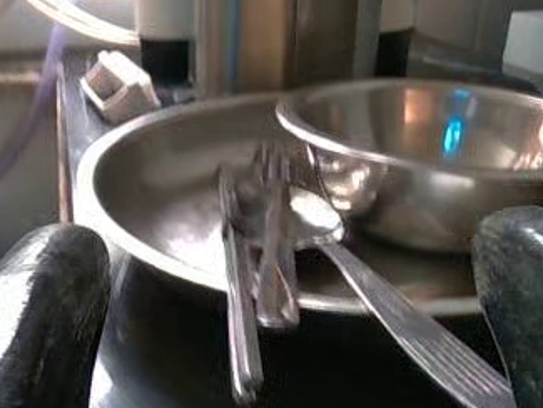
Compute the depth of the steel plate located at (x=151, y=196) in camera coordinates. Give it in cm. Reply in plain English. Answer: Along the camera's viewing axis, the steel plate located at (x=151, y=196) is 25.8 centimeters out.
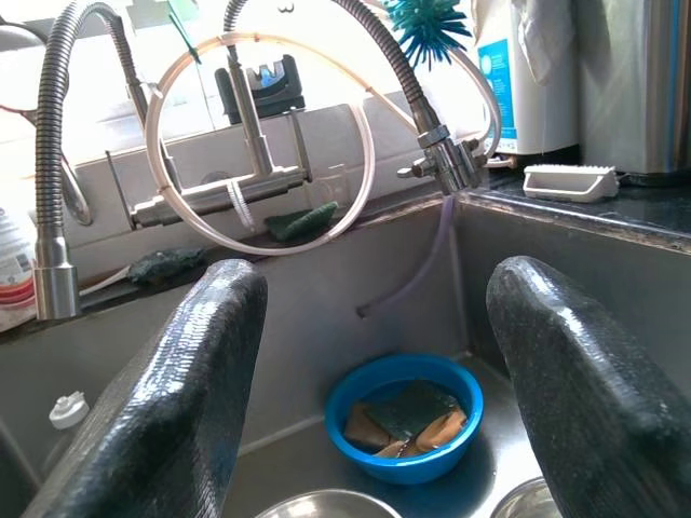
Compute the depth of the blue bowl located at (x=405, y=414) in camera coordinates. Give it in cm. Reply in plain English. Answer: Along the camera's viewing axis, the blue bowl located at (x=405, y=414) is 45.5 centimeters out.
